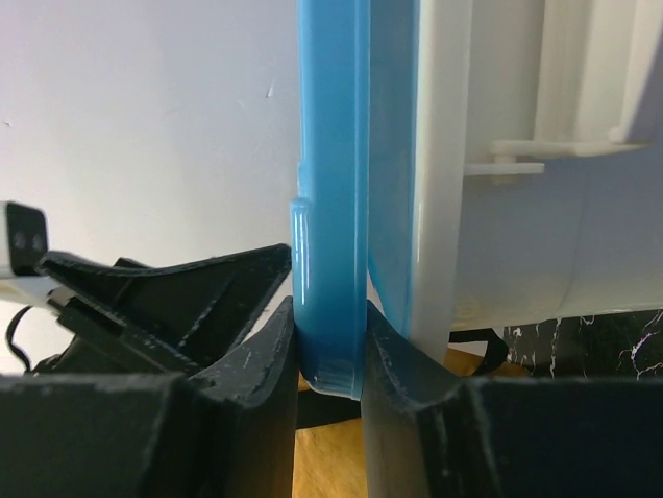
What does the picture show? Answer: Dark gripper fingers are at the edge of a blue plastic panel beside a white plastic structure, with a black device at the left and a pale surface behind.
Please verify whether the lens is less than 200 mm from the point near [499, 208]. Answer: yep
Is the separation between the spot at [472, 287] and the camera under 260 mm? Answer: yep
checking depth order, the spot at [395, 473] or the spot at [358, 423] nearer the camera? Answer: spot at [395, 473]
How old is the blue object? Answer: The photo can't tell how old it is.
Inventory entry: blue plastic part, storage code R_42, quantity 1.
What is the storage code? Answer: R_42
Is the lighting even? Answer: No, the upper left is bright while the gripper fingers at the bottom are in dark shadow.
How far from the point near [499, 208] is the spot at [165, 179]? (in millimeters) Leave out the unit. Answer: 466
